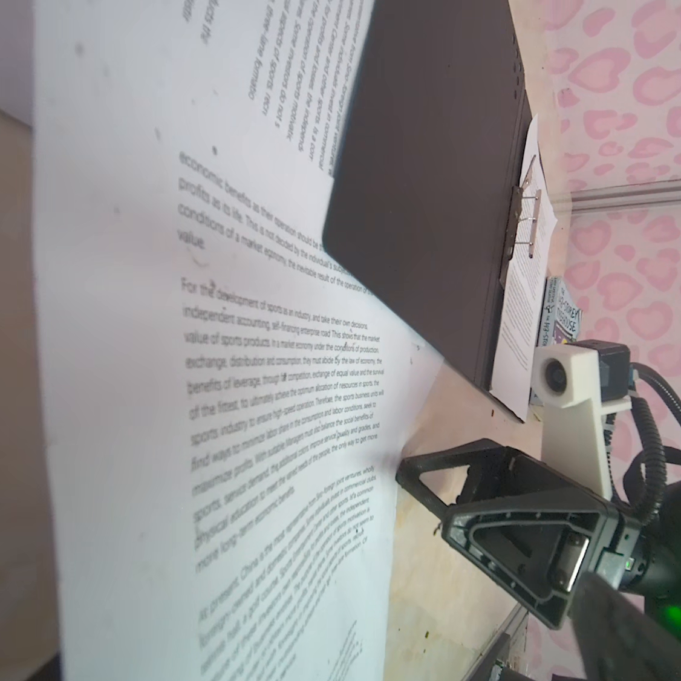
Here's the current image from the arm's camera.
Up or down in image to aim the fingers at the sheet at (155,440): up
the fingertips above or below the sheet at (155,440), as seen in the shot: below
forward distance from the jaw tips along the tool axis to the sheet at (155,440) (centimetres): 3.6
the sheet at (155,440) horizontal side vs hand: left
